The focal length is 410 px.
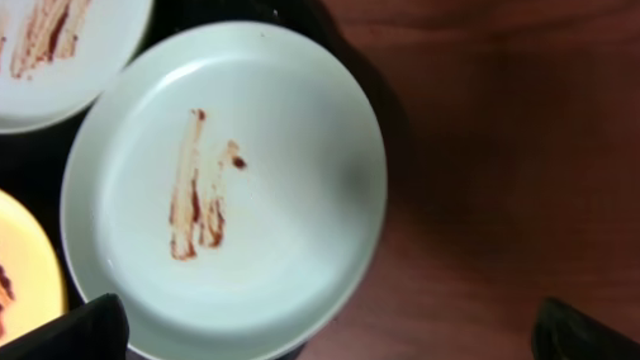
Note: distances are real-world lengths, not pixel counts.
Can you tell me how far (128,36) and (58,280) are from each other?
0.147 m

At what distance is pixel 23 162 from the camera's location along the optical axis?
0.259m

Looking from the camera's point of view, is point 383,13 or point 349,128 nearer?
point 349,128

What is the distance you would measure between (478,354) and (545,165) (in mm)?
112

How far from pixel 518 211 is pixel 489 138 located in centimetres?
4.4

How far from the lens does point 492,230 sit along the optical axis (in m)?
0.229

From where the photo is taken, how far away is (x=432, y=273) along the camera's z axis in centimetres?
22.8

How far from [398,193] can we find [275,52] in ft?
0.345

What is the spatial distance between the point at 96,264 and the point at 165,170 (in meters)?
0.062

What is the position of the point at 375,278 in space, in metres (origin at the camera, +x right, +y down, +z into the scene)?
(0.031, 0.055, 0.230)

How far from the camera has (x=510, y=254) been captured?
0.226 metres

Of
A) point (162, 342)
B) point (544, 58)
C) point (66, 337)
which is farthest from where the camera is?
point (544, 58)

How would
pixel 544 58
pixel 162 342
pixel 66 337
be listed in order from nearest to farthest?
pixel 66 337, pixel 162 342, pixel 544 58

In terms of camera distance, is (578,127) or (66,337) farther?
(578,127)

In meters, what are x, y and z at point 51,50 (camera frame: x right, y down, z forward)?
(-0.169, -0.082, 0.259)

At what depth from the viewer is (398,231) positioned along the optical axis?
23.3cm

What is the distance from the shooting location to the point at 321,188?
217 mm

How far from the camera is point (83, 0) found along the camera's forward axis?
258 mm

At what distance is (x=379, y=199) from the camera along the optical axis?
195 millimetres

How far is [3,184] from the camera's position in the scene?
25.8 cm

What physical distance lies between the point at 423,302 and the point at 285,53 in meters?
0.156

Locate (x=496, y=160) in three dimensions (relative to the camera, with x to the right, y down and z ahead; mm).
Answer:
(102, -11, 236)
